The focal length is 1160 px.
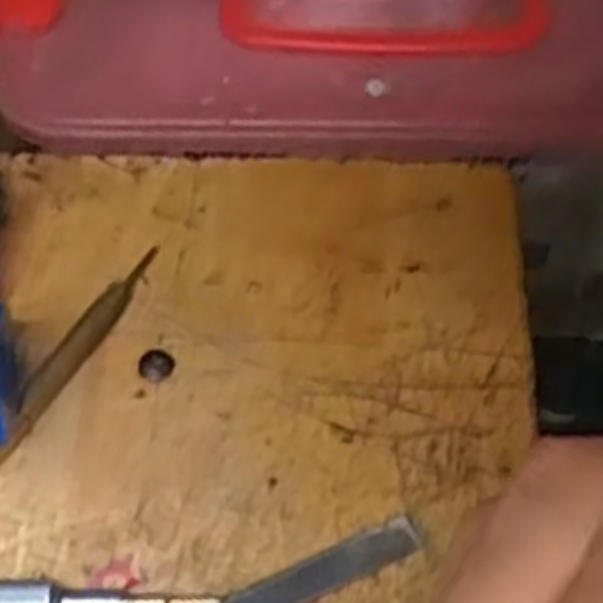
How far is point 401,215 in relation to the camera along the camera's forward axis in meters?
0.383

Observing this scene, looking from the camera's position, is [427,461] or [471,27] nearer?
[427,461]

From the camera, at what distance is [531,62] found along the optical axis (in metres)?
0.455

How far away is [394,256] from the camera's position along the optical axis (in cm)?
37.7

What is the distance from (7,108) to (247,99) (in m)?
0.093

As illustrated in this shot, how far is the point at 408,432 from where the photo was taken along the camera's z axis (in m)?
0.344

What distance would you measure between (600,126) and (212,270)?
17.3cm

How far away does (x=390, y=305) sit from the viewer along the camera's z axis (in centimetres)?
36.7

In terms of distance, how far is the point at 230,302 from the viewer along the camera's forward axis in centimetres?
36.7

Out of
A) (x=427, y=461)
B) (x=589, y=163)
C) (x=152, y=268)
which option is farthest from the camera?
(x=589, y=163)

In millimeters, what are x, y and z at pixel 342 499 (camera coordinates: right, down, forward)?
(12, 56, 334)

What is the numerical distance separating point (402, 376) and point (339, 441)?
1.15 inches

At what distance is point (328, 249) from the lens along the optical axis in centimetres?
37.6

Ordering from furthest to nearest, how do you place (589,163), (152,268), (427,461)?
1. (589,163)
2. (152,268)
3. (427,461)

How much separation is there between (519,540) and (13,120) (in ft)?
1.058

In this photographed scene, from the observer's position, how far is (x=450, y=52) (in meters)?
0.458

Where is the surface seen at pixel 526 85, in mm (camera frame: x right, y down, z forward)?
(89, -85, 451)

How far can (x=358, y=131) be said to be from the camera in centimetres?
43.8

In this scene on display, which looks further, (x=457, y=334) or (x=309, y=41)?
(x=309, y=41)

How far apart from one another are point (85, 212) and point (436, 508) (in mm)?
151

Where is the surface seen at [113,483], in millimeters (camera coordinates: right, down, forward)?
(-54, 52, 337)

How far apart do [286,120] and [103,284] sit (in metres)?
0.107
